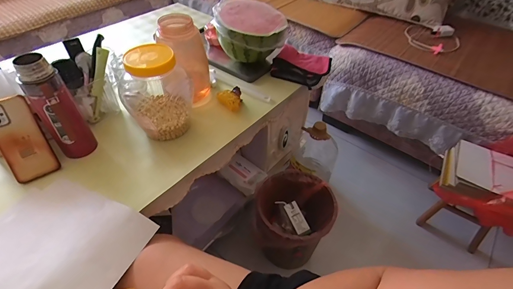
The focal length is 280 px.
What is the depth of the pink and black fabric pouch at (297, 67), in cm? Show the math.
Opposite edges: (272, 59), (327, 75)
Real size ~ 17.5 cm
Size in pixels = sqrt((327 - 272)**2 + (75 - 59)**2) = 57 px
Distance from the camera = focal length * real size / size in pixels = 280 * 17.5 / 57 = 86.0 cm
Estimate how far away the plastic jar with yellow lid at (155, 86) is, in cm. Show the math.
Opposite edges: (156, 43), (156, 140)
Real size ~ 21.6 cm
Size in pixels = 140 - 43 = 97 px
Distance from the camera = focal length * real size / size in pixels = 280 * 21.6 / 97 = 62.4 cm
